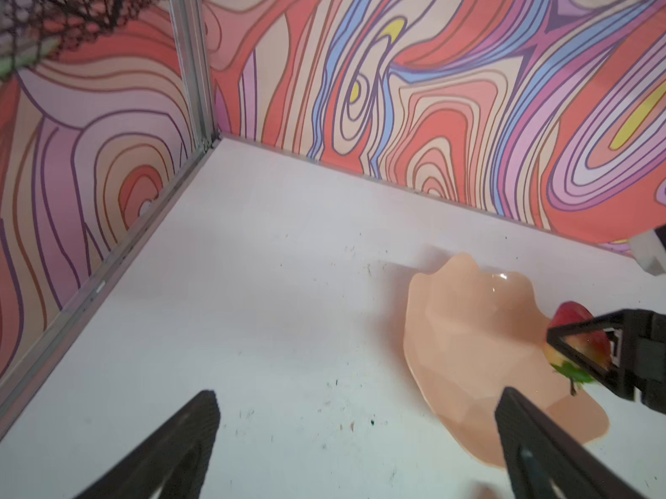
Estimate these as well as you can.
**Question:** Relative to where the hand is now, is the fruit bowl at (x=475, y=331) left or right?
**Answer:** right

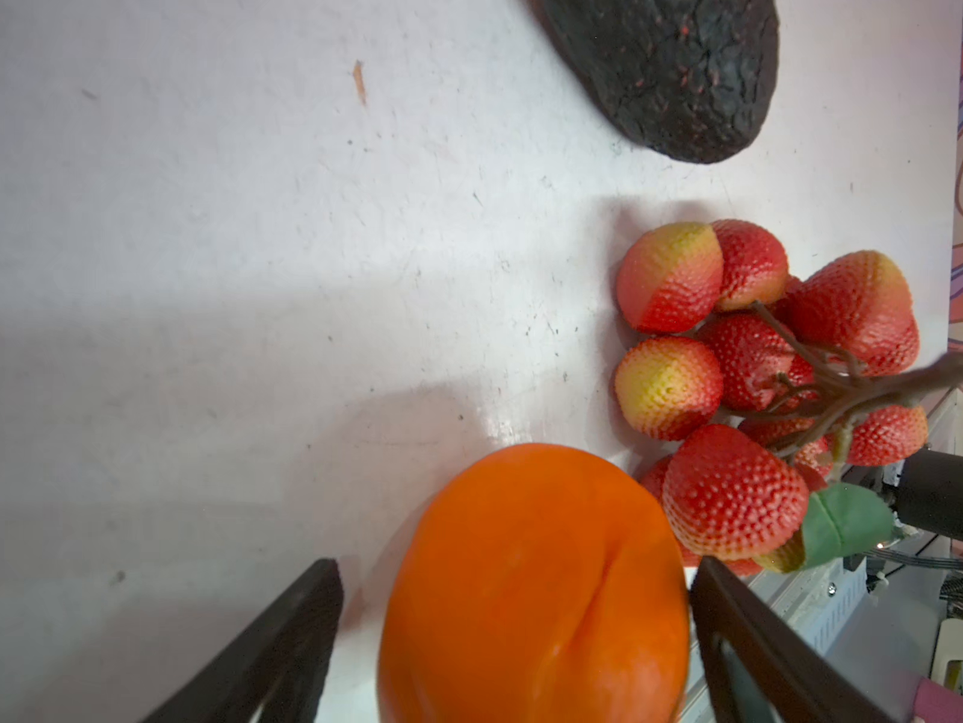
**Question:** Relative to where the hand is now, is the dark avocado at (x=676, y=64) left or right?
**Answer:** right

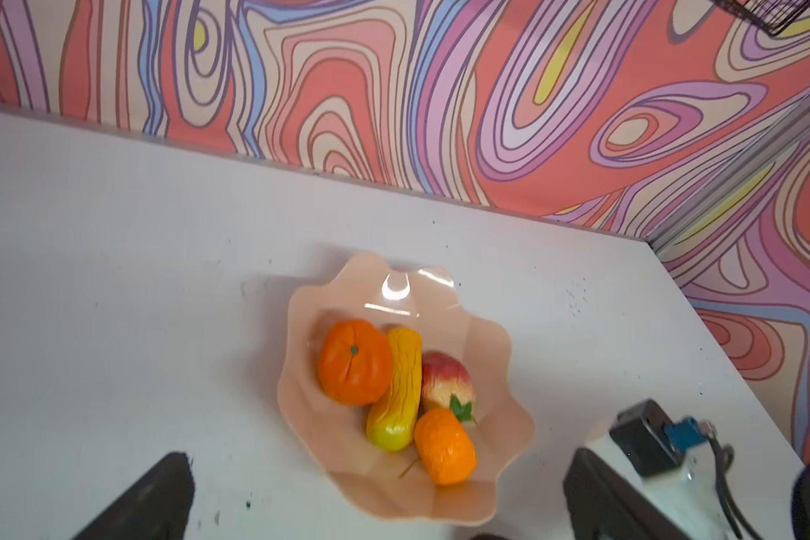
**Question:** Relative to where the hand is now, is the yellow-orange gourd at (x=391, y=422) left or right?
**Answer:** right

